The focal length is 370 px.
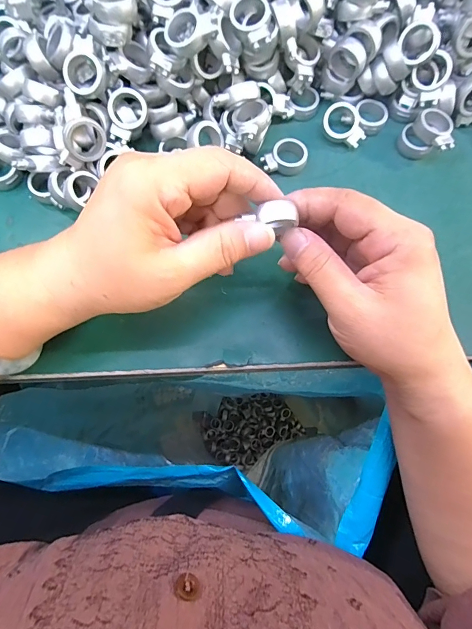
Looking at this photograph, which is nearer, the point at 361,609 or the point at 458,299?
the point at 361,609

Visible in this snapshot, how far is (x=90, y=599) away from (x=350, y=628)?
128mm

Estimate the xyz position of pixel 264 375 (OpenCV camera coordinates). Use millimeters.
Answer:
(24, 51, 315)

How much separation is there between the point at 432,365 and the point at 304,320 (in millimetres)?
83

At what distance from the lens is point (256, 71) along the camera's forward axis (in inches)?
10.57

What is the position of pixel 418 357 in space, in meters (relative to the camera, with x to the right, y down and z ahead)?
(0.088, 0.021, 0.179)

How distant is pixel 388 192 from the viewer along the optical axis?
27.4cm

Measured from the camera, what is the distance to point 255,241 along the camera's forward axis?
182 millimetres

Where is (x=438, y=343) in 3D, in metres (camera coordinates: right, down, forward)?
(0.096, 0.014, 0.178)

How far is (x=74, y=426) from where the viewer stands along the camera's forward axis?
41.6 cm

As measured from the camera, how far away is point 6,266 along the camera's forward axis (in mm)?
182

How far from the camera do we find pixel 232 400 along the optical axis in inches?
34.00

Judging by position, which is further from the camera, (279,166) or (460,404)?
(279,166)

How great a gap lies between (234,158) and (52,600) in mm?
229

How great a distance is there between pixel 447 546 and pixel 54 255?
28.3 centimetres

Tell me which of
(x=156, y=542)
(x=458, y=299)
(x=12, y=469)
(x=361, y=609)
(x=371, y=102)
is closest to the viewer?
(x=361, y=609)

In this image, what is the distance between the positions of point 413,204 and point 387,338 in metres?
0.141

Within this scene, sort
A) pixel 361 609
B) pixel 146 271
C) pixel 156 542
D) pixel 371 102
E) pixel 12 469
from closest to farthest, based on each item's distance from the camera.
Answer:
pixel 146 271, pixel 361 609, pixel 156 542, pixel 371 102, pixel 12 469

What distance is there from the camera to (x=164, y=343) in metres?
0.246

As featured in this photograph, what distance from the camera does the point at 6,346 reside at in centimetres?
18.6

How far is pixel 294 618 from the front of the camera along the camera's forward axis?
0.184 meters

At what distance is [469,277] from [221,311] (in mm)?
171
